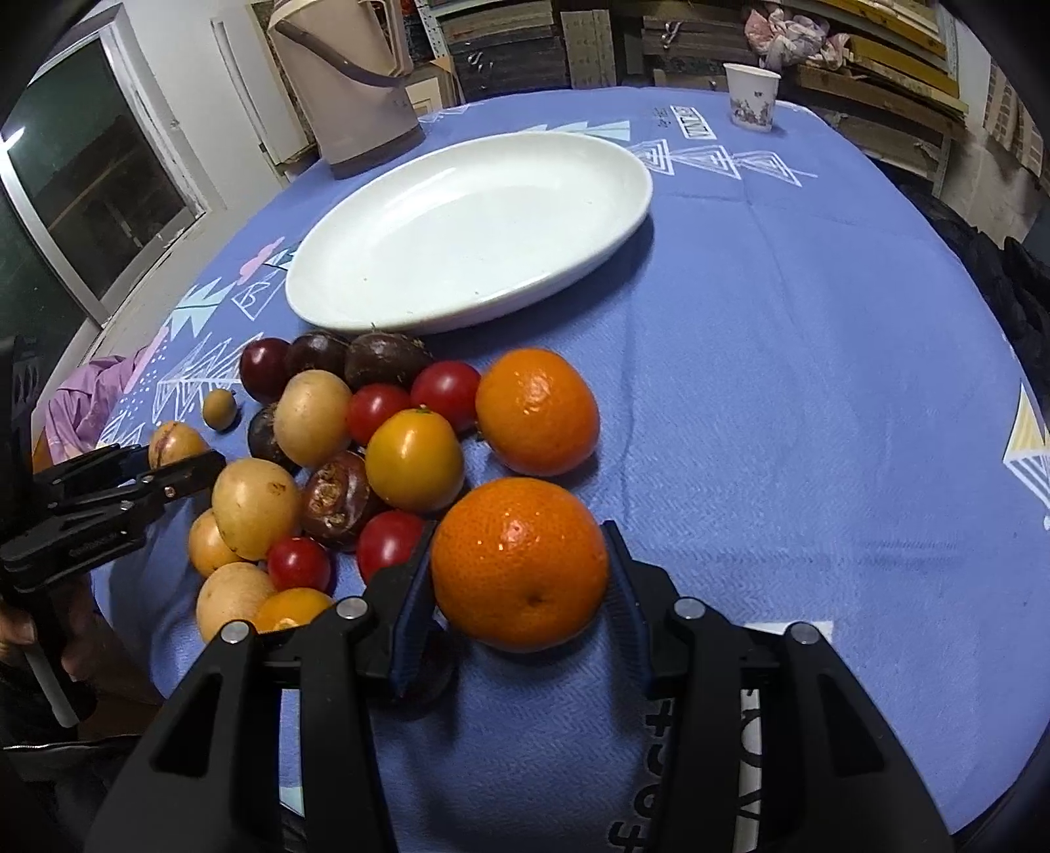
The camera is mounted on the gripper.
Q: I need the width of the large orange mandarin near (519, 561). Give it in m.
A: 0.046 m
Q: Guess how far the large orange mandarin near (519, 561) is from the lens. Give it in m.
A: 0.091 m
